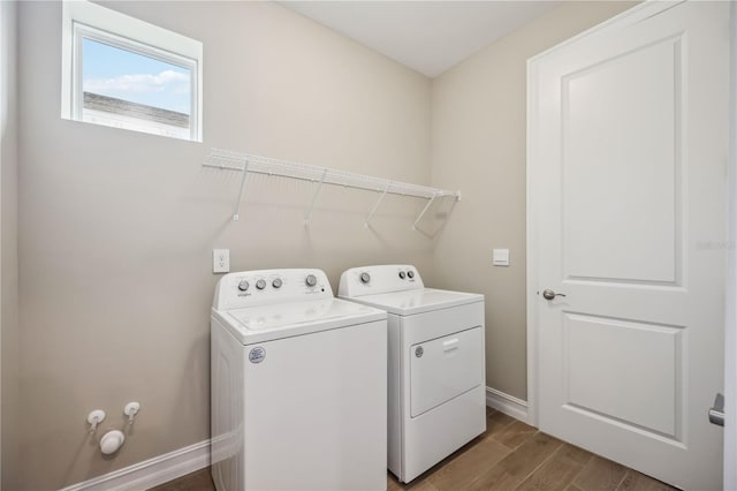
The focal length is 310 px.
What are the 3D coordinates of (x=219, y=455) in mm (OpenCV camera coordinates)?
(-670, 944, 1403)

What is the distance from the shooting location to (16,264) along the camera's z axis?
1221mm

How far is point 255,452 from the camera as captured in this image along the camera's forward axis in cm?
108

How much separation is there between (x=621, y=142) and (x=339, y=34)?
1.86 meters

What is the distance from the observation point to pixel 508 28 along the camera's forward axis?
210 centimetres

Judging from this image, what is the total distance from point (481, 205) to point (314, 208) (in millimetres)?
1214

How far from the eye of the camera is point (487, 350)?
2.29m

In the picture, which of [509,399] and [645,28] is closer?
[645,28]

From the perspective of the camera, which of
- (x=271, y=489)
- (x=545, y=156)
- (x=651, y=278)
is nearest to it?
(x=271, y=489)

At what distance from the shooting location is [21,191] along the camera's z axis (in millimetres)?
1246

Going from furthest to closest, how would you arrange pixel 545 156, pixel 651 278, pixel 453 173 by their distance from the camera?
pixel 453 173 > pixel 545 156 > pixel 651 278

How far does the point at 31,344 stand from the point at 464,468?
204cm

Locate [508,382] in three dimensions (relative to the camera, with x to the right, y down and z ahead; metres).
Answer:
(0.96, 0.94, 2.15)

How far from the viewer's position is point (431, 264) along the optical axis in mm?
2680

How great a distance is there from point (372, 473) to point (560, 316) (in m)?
1.35

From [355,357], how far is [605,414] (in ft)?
4.76

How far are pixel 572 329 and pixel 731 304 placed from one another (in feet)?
5.16

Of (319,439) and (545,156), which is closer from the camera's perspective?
(319,439)

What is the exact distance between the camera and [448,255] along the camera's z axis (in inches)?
100.0

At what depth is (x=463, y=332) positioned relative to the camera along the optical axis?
176 centimetres

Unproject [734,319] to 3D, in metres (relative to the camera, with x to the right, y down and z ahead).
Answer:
(0.51, 0.10, 0.44)

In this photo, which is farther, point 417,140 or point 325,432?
point 417,140

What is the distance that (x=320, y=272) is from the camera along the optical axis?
1844 mm
